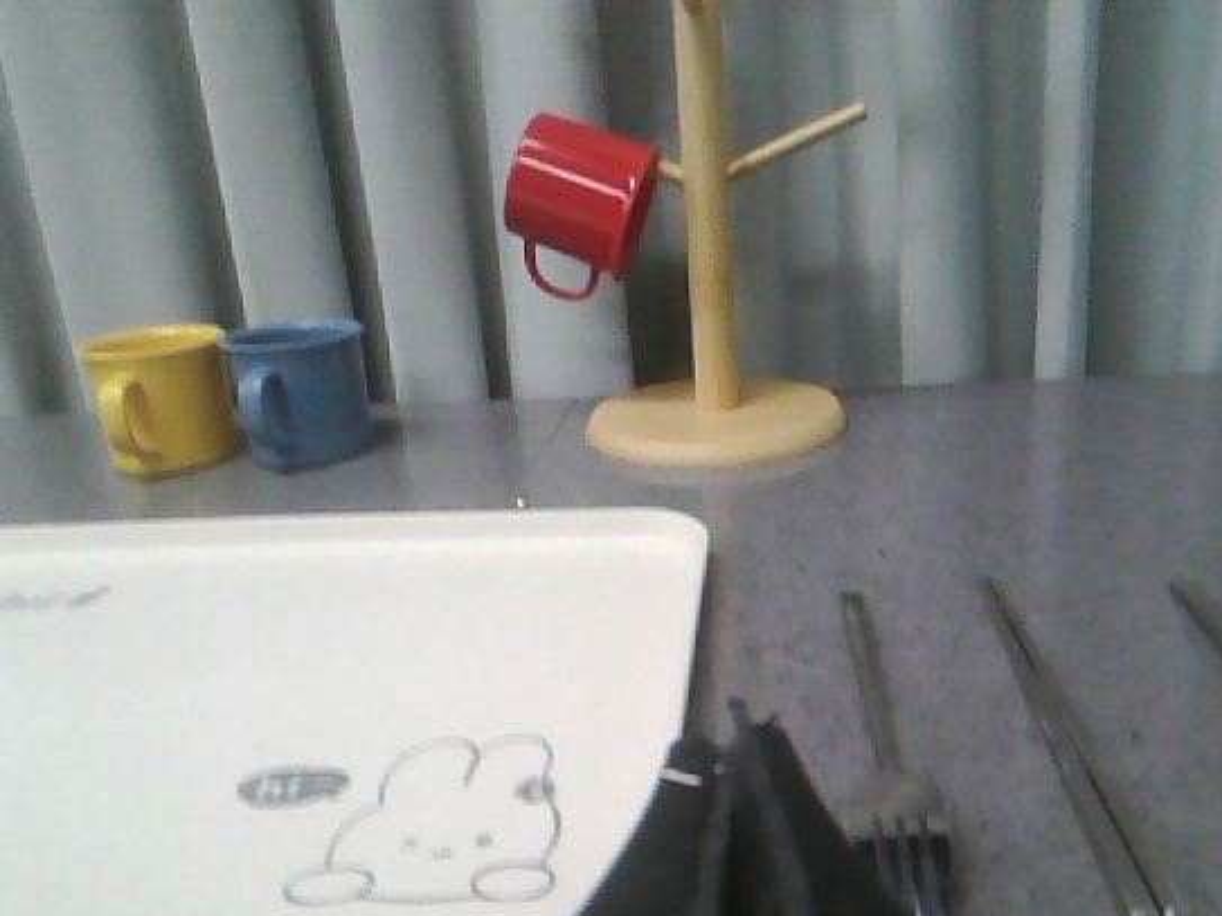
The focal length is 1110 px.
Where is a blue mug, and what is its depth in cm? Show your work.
Position in the image: (298, 372)
Opposite edges: (239, 402), (364, 386)
Span in pixels = √((364 − 239)² + (402 − 386)²) = 126 px
Physical span ≈ 6.7 cm
Distance = focal length × physical span / span in pixels = 1110 × 6.7 / 126 = 59.0 cm
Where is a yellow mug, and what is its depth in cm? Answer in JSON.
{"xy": [158, 376], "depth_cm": 59.3}
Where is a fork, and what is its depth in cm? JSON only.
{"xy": [892, 815], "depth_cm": 28.4}
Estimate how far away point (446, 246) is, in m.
0.710
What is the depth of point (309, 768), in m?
0.326
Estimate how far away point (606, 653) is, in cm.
38.4
